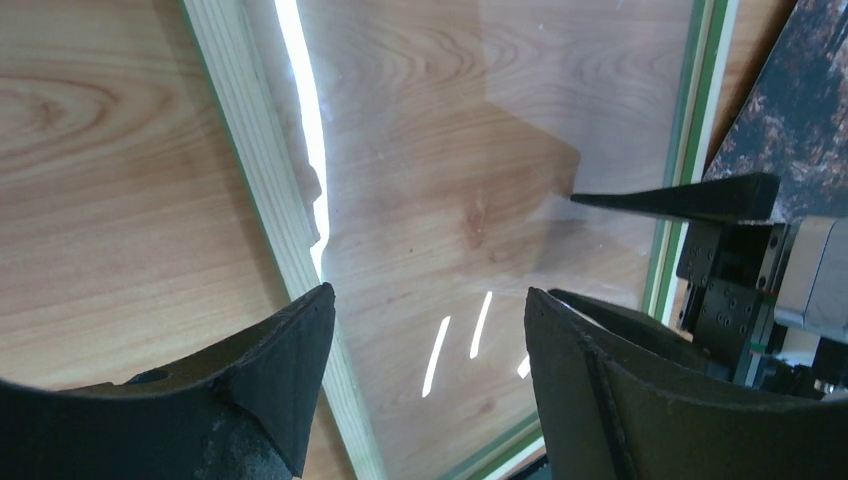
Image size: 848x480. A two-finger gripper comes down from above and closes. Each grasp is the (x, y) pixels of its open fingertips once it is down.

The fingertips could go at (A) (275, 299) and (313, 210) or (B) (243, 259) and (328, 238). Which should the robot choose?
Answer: B

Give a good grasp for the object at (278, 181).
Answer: [[252, 264], [325, 228]]

